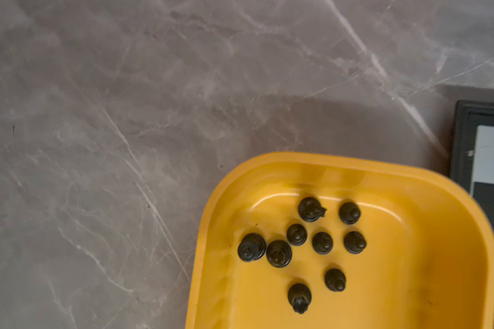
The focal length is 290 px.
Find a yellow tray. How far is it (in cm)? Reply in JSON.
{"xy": [407, 324], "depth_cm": 21.2}
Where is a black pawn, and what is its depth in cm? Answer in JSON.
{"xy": [253, 244], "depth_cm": 20.1}
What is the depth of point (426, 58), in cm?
22.6
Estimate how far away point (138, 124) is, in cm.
25.0
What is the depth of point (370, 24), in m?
0.232
